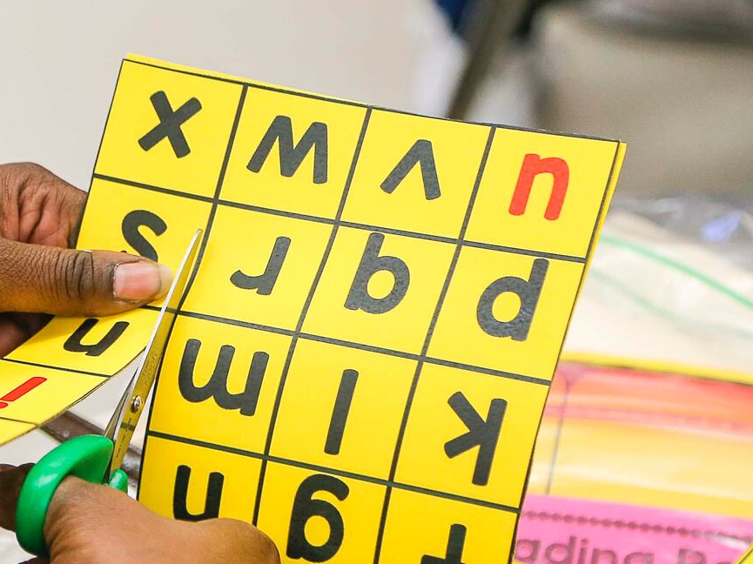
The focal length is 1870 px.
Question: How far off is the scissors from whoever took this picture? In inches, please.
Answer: 34 inches

